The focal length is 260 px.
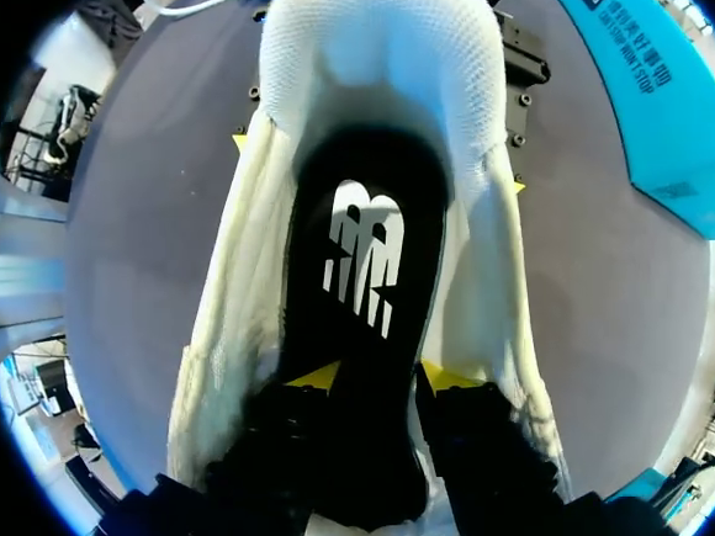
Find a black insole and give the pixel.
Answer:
(360, 260)

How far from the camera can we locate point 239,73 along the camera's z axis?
145 mm

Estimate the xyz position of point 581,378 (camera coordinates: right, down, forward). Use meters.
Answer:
(0.165, 0.085, 0.127)

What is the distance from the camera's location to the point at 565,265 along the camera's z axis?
0.424 feet

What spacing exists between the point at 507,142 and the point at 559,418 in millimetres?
197

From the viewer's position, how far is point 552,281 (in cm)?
13.0

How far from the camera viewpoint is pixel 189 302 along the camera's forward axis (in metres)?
0.147

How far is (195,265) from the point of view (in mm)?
146

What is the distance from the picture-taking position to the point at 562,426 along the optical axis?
127 millimetres

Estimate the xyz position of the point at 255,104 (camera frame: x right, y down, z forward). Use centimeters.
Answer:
(-4.2, -6.3, 8.1)

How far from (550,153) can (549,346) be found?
133mm

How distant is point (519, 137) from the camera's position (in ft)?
0.262

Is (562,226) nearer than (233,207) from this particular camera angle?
No

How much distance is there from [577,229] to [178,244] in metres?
0.274

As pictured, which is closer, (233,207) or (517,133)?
(233,207)

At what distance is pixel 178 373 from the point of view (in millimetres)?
149

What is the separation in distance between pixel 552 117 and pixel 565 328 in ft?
0.514

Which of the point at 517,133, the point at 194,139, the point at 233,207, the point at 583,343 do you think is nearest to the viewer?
the point at 233,207
